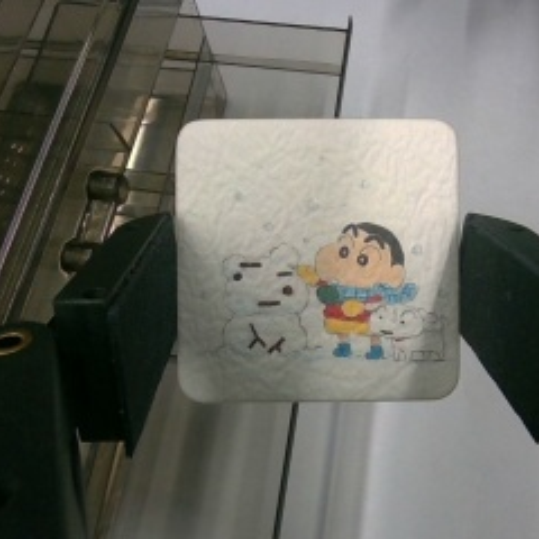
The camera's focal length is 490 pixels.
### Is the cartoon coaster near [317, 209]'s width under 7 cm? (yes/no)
yes

